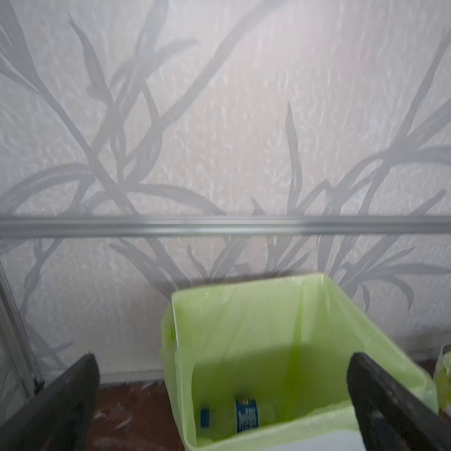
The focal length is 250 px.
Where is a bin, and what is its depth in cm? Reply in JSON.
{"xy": [262, 340], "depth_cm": 49.3}
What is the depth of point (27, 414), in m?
0.065
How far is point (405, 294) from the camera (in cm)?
65.7
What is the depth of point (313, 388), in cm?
50.4
